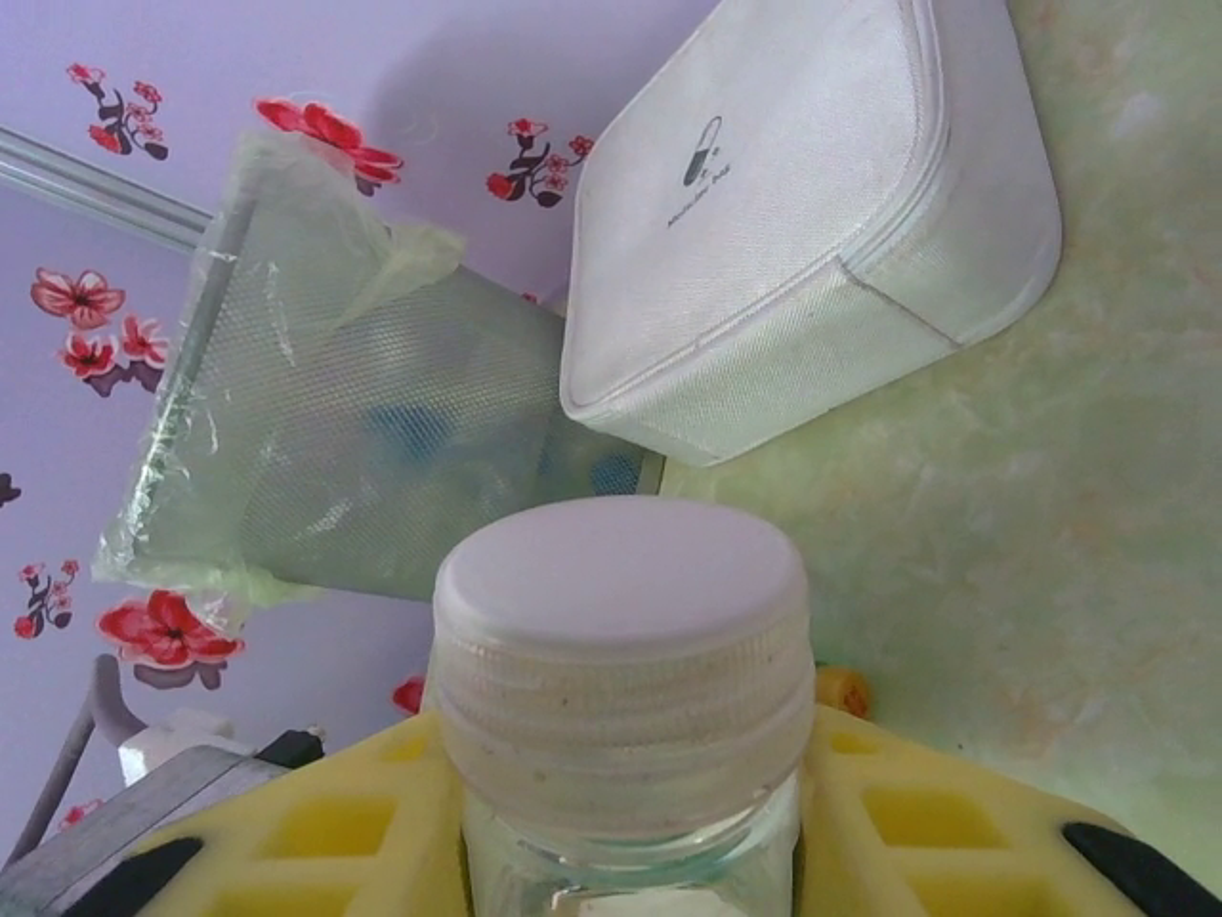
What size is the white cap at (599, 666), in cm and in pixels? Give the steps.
Real size ~ 3.7 cm
Edge pixels: (434, 666), (812, 666)
Size in the image = 812 - 434 = 378 px
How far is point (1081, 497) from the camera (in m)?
0.272
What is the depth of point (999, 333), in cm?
32.0
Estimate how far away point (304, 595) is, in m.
0.460
